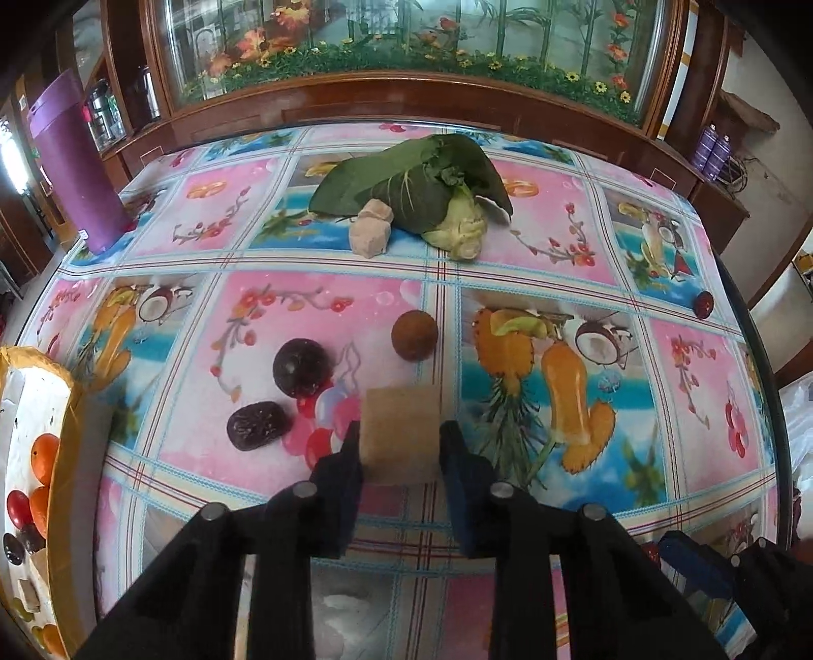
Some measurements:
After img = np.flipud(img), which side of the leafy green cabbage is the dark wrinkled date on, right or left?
left

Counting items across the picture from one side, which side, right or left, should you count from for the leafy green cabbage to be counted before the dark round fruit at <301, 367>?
right

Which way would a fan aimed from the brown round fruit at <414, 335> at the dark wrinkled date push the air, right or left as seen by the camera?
left

